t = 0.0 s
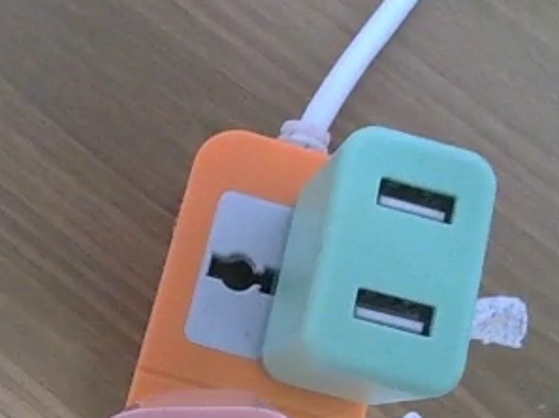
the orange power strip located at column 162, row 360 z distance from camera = 0.15 meters
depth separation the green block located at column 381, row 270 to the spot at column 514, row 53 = 0.10 meters
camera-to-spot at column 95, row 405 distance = 0.17 meters
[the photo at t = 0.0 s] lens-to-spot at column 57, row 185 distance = 0.18 meters
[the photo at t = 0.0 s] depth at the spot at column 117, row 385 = 0.17 meters
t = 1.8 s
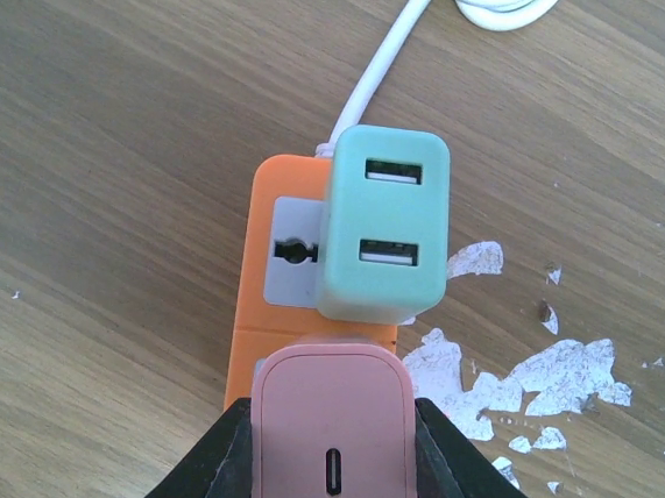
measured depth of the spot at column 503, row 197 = 0.18 meters
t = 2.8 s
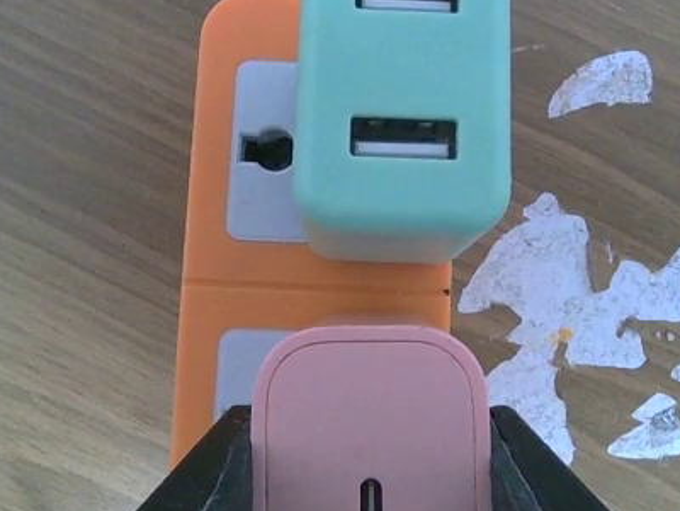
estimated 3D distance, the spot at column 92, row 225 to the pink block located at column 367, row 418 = 0.10 meters
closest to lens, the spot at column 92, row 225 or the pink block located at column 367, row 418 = the pink block located at column 367, row 418
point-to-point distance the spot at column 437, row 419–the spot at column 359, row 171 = 0.03 meters
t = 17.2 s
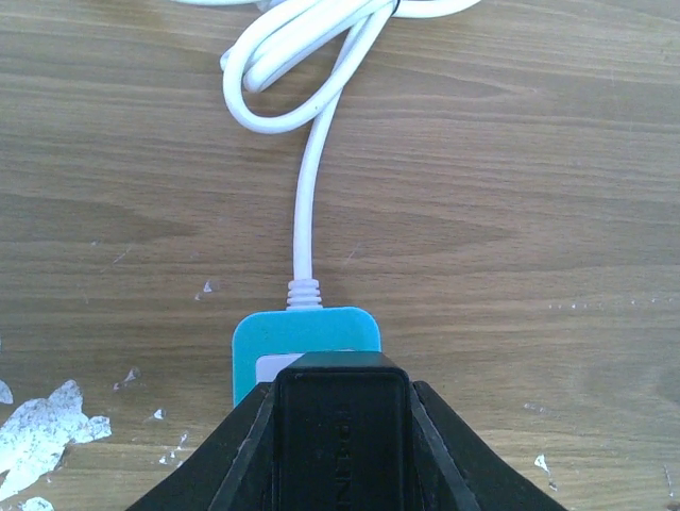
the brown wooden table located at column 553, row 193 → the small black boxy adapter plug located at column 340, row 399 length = 0.16 meters
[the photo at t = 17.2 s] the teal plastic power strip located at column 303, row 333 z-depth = 0.13 meters
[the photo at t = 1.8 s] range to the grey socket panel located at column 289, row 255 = 0.14 meters
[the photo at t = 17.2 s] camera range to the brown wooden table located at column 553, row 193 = 0.19 meters
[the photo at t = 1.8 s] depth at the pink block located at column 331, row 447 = 0.08 meters
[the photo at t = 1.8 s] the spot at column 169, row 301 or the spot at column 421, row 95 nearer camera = the spot at column 169, row 301
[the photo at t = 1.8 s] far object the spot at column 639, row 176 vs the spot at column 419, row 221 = the spot at column 639, row 176
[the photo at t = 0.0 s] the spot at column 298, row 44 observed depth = 0.21 meters
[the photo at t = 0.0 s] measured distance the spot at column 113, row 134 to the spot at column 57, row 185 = 0.02 meters
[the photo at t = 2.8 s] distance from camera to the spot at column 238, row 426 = 0.08 meters
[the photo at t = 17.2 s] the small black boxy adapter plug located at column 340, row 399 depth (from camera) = 0.08 meters
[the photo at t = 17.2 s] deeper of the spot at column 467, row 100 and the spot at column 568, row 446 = the spot at column 467, row 100
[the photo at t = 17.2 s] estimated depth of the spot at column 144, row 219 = 0.17 meters
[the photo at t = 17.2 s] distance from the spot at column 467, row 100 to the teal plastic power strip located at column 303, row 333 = 0.14 meters
